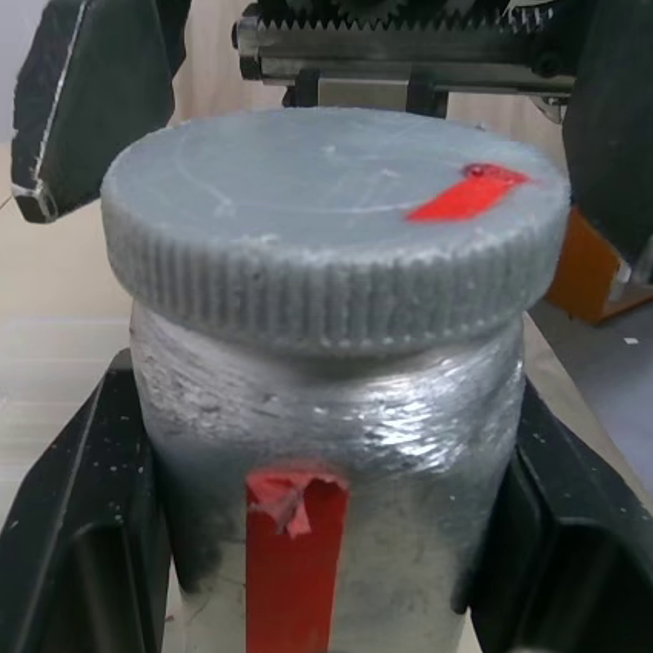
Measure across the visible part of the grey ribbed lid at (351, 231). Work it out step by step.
Actual size ~ 4.3 cm
Opposite edges: (106, 231), (563, 231)
Size in the image = 563 - 106 = 457 px
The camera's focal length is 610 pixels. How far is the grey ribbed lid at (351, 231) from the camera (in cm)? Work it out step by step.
Distance = focal length * actual size / size in the image = 610 * 4.3 / 457 = 5.7 cm
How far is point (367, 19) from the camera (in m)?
0.11
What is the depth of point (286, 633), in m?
0.07
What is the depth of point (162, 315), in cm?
5.7
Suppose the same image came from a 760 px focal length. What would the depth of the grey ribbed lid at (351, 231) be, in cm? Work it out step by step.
Distance = focal length * actual size / size in the image = 760 * 4.3 / 457 = 7.2 cm
